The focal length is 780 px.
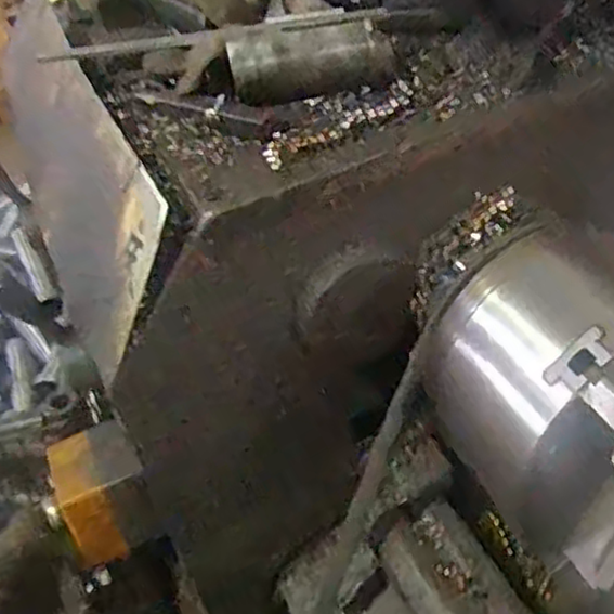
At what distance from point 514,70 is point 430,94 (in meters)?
0.07

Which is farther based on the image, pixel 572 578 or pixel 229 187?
pixel 572 578

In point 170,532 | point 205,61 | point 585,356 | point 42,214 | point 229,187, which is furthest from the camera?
point 42,214

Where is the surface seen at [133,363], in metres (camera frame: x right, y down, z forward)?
(-0.113, 0.036, 0.542)

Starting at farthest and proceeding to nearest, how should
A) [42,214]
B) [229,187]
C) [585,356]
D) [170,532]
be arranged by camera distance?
[42,214], [170,532], [229,187], [585,356]

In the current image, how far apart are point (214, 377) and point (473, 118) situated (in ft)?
0.87

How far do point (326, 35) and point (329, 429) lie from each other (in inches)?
12.60

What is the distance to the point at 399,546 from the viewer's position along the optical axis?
0.65 meters

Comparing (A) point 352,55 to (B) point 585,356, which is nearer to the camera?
(B) point 585,356

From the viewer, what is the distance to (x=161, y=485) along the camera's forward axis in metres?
0.63

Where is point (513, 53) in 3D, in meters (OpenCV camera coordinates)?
(0.158, -0.194, 0.569)

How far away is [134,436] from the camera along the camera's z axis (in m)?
0.60

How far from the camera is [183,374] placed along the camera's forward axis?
56.8cm

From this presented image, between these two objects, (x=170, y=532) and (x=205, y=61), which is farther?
(x=170, y=532)

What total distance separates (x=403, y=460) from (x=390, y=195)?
27.7cm

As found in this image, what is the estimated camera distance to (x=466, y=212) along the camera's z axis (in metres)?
0.57

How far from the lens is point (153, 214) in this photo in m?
0.50

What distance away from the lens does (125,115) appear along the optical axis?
23.75 inches

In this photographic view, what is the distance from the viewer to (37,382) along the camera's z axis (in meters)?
1.26

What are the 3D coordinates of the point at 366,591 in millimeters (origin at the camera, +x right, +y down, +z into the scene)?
(53, 242, 688)

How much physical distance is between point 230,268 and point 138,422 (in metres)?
0.15

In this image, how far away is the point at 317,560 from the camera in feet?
2.44

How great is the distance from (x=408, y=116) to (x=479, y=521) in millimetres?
383
